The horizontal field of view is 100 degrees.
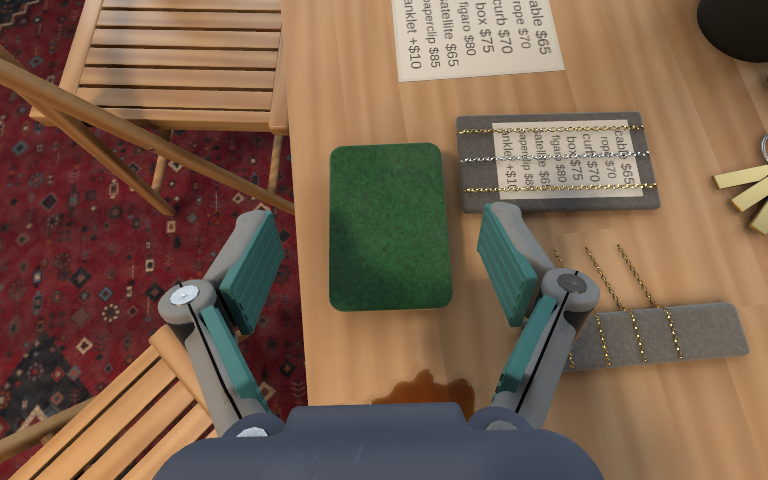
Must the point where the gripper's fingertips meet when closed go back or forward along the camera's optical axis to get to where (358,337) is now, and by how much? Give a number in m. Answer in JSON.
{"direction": "forward", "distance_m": 0.058}

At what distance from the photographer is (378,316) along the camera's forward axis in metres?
0.197

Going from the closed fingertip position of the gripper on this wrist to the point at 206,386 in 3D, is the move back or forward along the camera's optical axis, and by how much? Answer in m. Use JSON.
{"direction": "back", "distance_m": 0.055}

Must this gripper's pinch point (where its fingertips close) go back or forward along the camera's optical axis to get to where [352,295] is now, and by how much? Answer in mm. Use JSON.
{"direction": "forward", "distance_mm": 32}

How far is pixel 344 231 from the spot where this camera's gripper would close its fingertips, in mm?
44

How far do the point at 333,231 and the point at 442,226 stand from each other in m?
0.059

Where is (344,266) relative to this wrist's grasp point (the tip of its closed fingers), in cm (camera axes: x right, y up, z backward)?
(-1.9, -1.6, -3.5)

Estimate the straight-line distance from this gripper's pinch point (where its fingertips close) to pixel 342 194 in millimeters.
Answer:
55

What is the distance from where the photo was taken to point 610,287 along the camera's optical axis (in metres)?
0.198

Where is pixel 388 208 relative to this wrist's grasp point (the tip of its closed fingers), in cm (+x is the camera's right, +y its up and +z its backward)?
(0.4, 1.5, -4.2)

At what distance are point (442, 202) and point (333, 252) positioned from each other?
0.215ft

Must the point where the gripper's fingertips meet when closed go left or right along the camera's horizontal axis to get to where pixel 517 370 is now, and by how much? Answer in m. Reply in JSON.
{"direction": "right", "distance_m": 0.032}

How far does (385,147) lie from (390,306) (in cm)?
9.0

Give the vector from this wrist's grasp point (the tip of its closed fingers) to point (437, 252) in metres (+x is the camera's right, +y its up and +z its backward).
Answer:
(0.031, -0.009, -0.036)

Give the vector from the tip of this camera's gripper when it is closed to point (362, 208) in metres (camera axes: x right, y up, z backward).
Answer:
(-0.010, 0.016, -0.043)

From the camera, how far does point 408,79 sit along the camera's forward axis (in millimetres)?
234

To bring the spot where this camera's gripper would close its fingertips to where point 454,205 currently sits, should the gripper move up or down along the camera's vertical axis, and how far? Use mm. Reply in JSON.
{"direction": "up", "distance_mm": 21}

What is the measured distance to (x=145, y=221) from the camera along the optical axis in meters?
1.007

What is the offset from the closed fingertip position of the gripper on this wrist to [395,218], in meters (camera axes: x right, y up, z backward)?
(0.008, 0.010, -0.041)

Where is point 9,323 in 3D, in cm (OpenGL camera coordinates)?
(-108.9, -24.3, -94.3)
